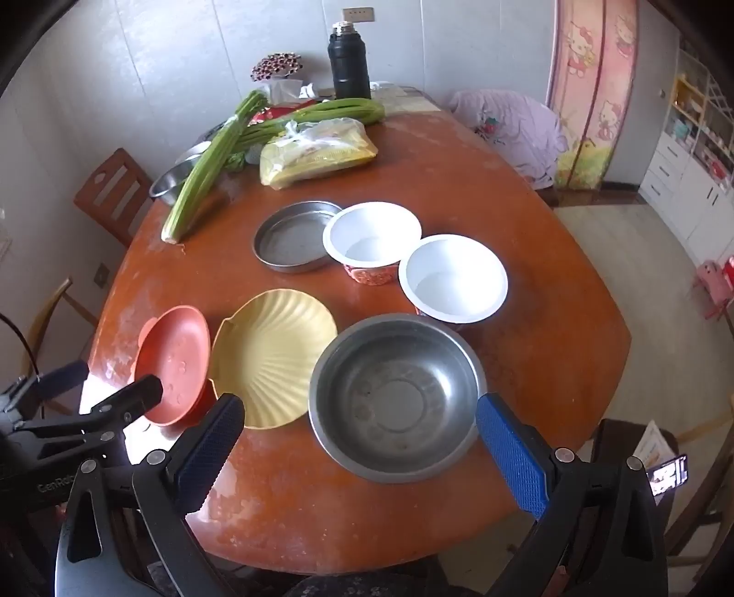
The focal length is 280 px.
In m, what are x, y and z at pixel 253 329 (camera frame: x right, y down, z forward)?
(-0.123, 0.018, 0.309)

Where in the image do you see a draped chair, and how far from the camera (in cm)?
[514, 129], 96.8 cm

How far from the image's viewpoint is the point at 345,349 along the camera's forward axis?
252 millimetres

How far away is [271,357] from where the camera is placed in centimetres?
29.1

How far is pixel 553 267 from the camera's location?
0.32 meters

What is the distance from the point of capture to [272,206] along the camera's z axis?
1.470 feet

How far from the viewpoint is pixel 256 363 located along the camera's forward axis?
289 millimetres

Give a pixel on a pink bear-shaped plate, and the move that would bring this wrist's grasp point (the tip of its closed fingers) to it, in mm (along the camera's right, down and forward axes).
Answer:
(177, 368), offset (-231, 31, 167)

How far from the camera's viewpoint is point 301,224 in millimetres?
406

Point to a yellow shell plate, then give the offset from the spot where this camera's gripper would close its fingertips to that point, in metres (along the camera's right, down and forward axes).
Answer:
[271, 358], offset (-0.097, 0.011, 0.160)

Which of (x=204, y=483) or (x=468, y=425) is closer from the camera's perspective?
(x=204, y=483)

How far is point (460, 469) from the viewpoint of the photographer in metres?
0.22

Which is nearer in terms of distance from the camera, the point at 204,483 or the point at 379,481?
the point at 204,483

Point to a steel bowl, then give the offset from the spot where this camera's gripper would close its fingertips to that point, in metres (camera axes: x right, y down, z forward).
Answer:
(397,397), offset (0.032, 0.042, 0.128)

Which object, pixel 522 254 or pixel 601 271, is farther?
pixel 601 271

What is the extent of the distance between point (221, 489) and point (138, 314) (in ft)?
1.04

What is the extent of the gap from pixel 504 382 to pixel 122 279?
664mm

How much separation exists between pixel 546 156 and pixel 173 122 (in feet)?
5.42

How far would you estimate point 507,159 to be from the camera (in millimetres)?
1026

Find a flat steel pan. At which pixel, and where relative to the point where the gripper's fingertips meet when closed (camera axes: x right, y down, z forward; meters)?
(294,241), offset (-0.097, -0.139, 0.258)

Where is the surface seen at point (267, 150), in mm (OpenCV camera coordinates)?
(-190, -328, 481)

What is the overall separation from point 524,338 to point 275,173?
445mm
